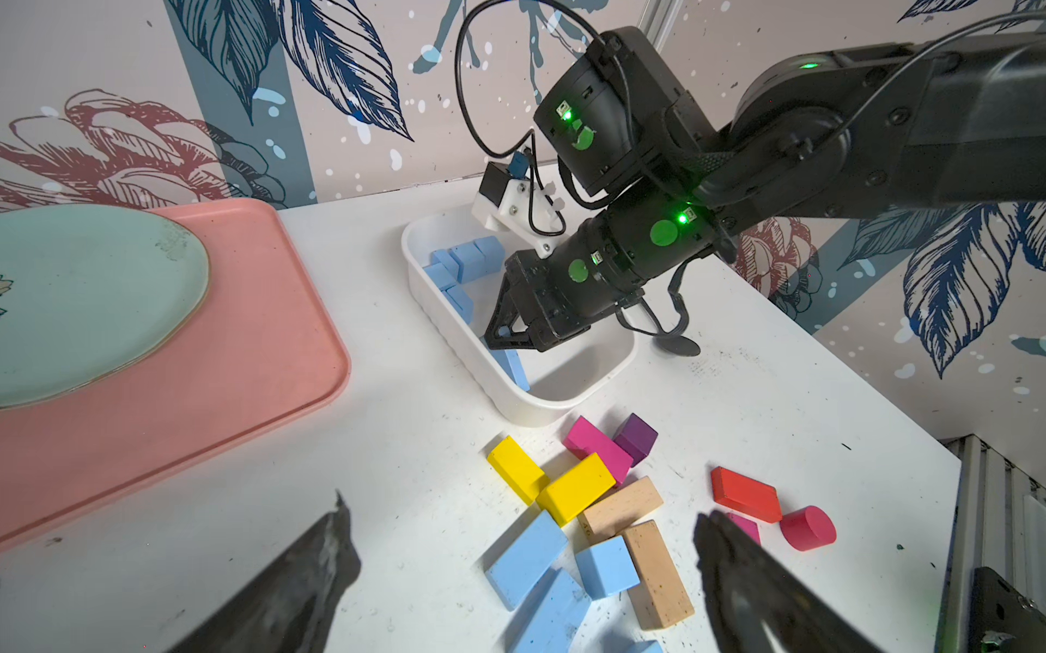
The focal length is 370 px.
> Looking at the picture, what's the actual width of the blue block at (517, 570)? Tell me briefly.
About 0.029 m.
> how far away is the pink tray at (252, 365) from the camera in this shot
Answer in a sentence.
Its depth is about 0.310 m.
